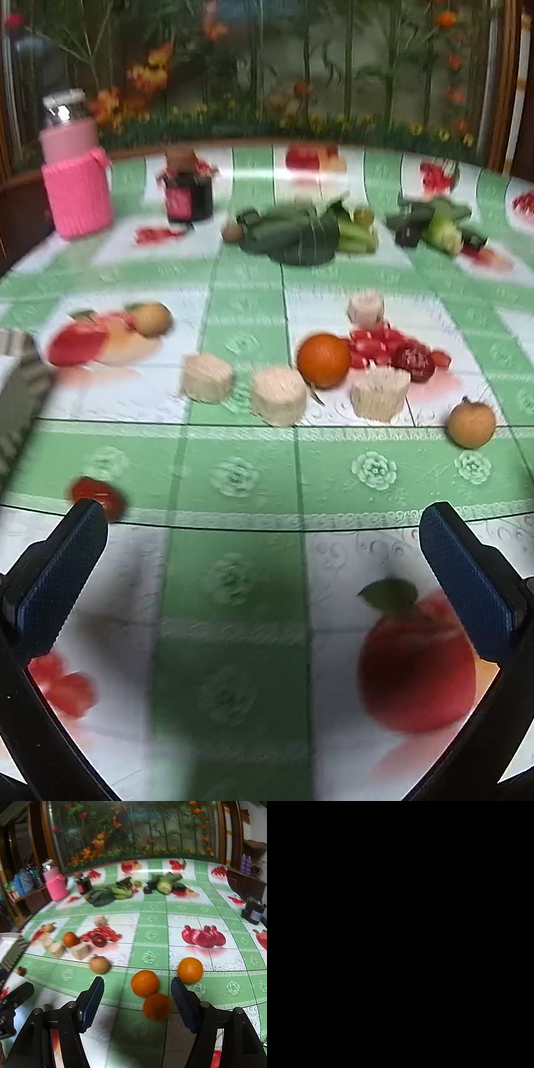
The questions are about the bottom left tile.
* **sensor-to-point x=78, y=1024 distance:** 2.2 inches.
* **Distance (point x=99, y=1009, point x=208, y=941):** 7.9 inches.
* **depth of point x=192, y=848:** 38.0 inches.
